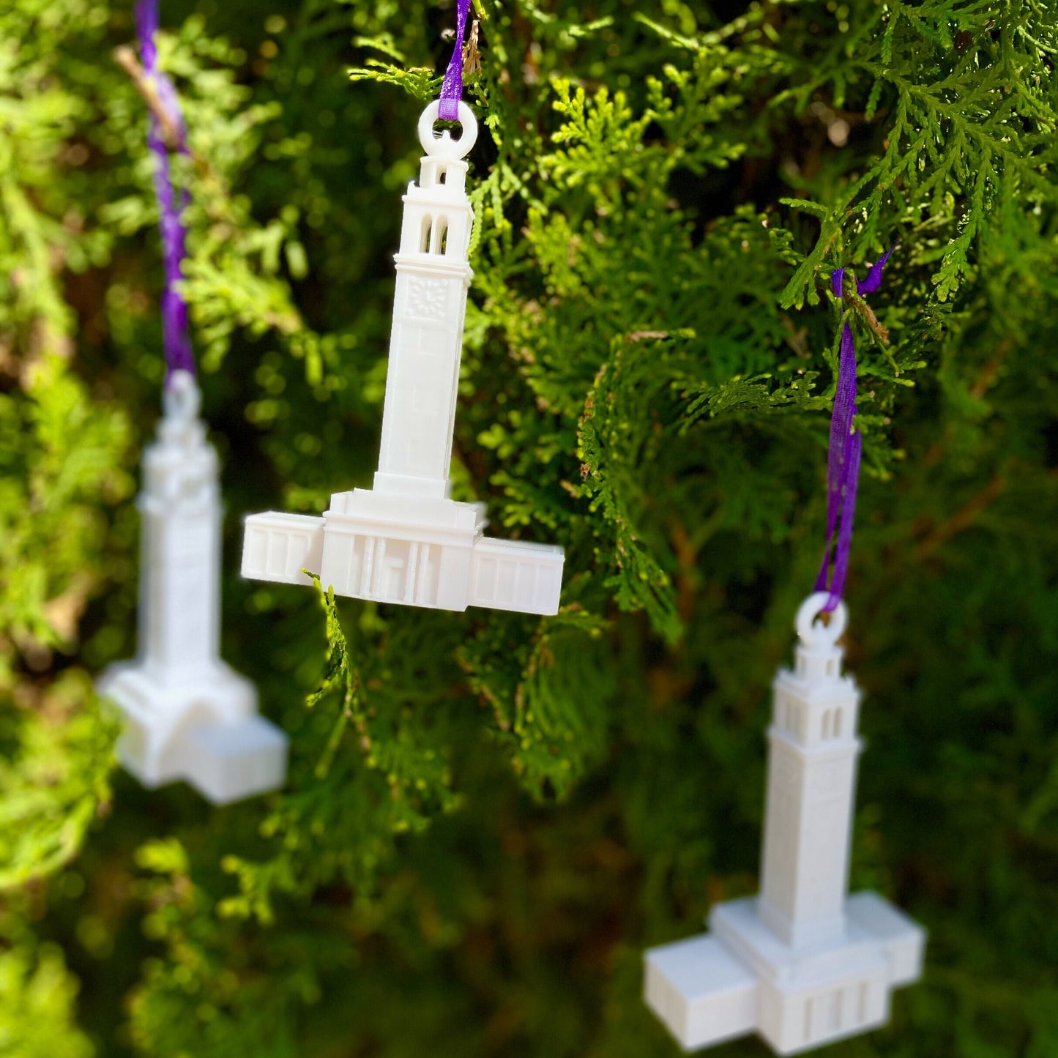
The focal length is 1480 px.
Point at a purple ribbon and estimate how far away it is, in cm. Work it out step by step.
Location: (844, 449)
Opposite edges: (829, 611), (889, 250)
Span in the image = sqrt((889 - 829)^2 + (611 - 250)^2) = 366 px
Actual span: about 7.2 cm
Depth = focal length * actual span / span in the image = 1480 * 7.2 / 366 = 29.1 cm
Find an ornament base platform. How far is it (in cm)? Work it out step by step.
Location: (404, 553)
Opposite edges: (245, 534), (560, 575)
Span in the image = sqrt((560 - 245)^2 + (575 - 534)^2) = 318 px
Actual span: about 5.9 cm
Depth = focal length * actual span / span in the image = 1480 * 5.9 / 318 = 27.5 cm
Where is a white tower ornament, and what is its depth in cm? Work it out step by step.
Location: (416, 440)
Opposite edges: (399, 601), (437, 106)
Span in the image = sqrt((437 - 399)^2 + (601 - 106)^2) = 496 px
Actual span: about 9.2 cm
Depth = focal length * actual span / span in the image = 1480 * 9.2 / 496 = 27.5 cm
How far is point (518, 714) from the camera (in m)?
0.312
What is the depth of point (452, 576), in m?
0.273
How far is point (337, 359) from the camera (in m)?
0.381
